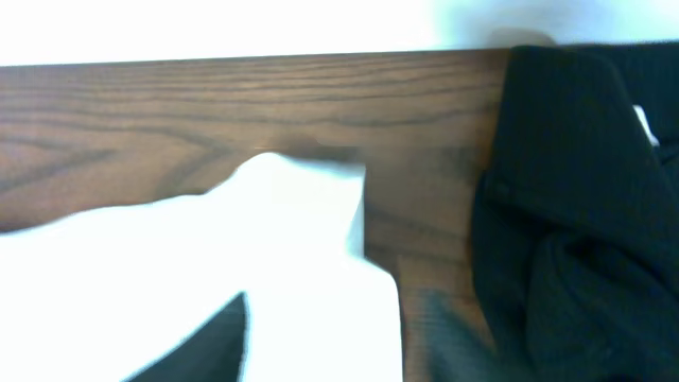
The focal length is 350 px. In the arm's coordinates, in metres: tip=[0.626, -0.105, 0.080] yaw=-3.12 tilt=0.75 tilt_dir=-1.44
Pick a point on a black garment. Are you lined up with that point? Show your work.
Black garment: pixel (576, 218)
Where the gripper would land if lowered vertically: (353, 309)
Gap right in the picture ≈ 0.096 m
Gap up in the picture ≈ 0.038 m
Picture right, in the arm's axes = (cos(yaw), sin(yaw)) = (cos(-3.12), sin(-3.12)) = (-1.000, -0.022)
Picture up, in the arm's axes = (-sin(yaw), cos(yaw)) = (0.022, -1.000)
Move = gap right * picture right + gap up * picture up = 0.096 * (-1.000, -0.022) + 0.038 * (0.022, -1.000) = (-0.095, -0.040) m
New position = tip + move = (0.626, -0.105) + (-0.095, -0.040) = (0.531, -0.145) m
Length of the move = sqrt((-0.095)^2 + (-0.040)^2) = 0.103 m
Lined up (within 0.02 m)? 0.103 >= 0.02, so no
